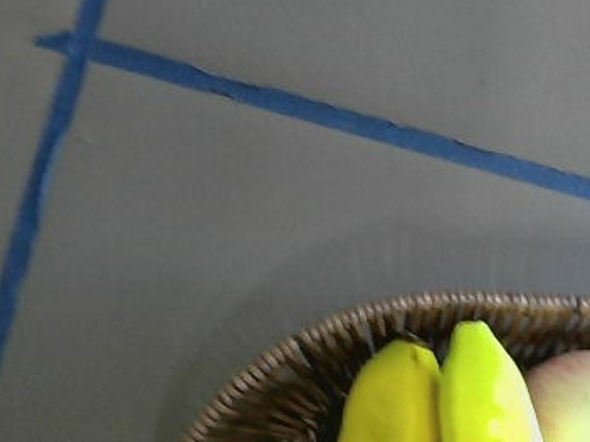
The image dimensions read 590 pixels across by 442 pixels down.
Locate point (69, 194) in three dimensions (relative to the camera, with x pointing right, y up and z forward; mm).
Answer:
(-92, 11, 331)

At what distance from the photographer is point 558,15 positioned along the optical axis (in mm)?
336

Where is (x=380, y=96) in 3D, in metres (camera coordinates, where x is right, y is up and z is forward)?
(0.037, 0.054, 0.334)

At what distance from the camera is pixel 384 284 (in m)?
0.335

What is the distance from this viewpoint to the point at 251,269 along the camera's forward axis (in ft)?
1.094

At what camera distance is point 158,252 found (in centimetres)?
33.2

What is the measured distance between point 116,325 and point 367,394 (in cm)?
11.4

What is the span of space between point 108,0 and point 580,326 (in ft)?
0.766

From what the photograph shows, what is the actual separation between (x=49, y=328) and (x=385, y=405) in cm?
14.6

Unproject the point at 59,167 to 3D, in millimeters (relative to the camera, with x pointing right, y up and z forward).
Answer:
(-95, 22, 331)

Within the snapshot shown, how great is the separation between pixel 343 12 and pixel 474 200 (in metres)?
0.099

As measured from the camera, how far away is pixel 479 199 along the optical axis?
1.101 feet

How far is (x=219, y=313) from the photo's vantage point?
33.3 cm

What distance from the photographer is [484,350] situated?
262 mm

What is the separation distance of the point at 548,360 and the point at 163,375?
0.159 m

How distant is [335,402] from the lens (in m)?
0.325

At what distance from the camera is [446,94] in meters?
0.335

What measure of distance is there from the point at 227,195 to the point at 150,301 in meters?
0.055
